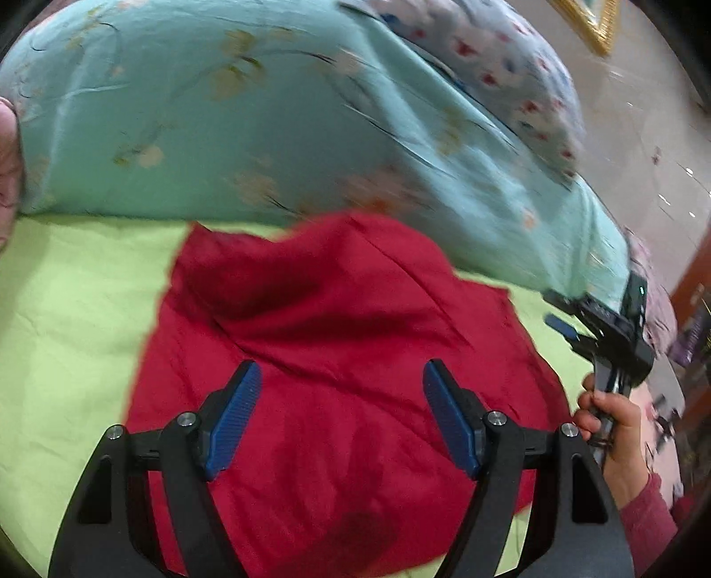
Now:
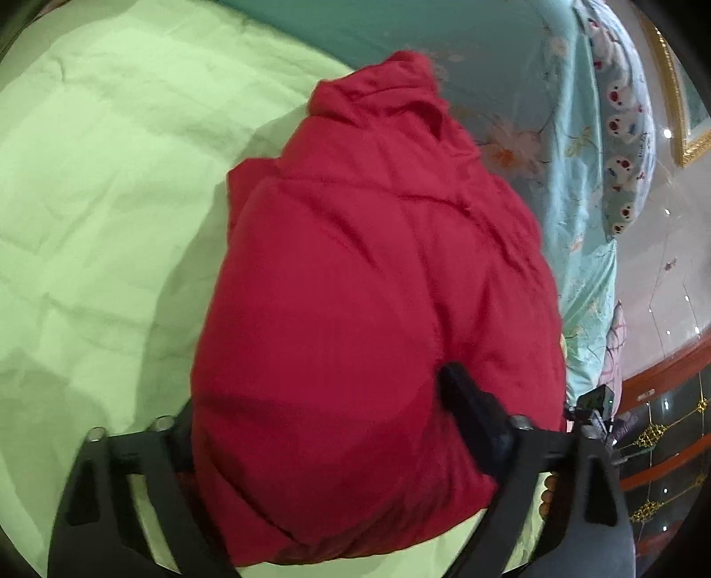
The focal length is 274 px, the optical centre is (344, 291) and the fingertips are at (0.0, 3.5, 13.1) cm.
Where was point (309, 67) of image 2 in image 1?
[173, 246]
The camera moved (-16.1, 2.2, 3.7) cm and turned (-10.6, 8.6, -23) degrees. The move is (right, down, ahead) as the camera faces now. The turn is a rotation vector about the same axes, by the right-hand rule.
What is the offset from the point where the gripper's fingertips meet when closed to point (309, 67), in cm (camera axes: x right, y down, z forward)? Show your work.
Match in image 1: (173, 246)
Lens distortion: too large to triangulate
Depth: about 18.8 cm
Right of the camera: about -3.2 cm
Down from the camera: about -20.5 cm
Offset = (right, down, depth) - fingertips = (-3.2, -20.5, 18.8) - (0.0, 3.5, 13.1) = (-3.2, -24.0, 5.7) cm
Is that point where the fingertips would close? no
